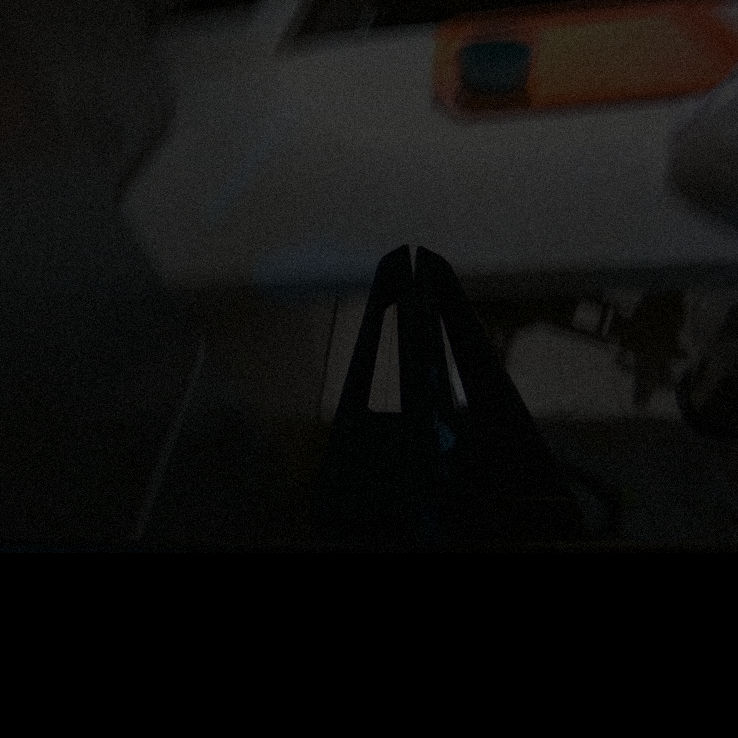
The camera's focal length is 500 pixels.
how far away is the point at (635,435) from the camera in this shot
112.8 centimetres.
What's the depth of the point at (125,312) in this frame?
41.0 centimetres.
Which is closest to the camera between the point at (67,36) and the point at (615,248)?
The point at (615,248).
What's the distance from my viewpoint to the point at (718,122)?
46.4 centimetres.
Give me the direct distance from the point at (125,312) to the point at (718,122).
55.7 centimetres.
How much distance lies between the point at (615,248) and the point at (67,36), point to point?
60.4 centimetres.
